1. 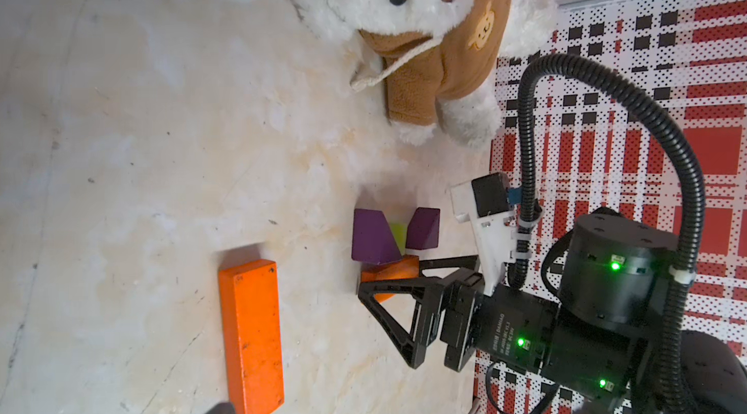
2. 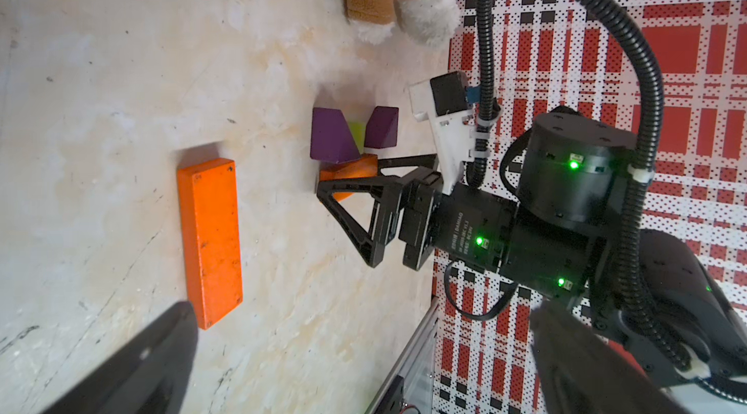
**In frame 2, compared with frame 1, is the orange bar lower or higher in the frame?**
higher

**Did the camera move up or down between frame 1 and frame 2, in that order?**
down

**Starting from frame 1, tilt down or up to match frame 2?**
down

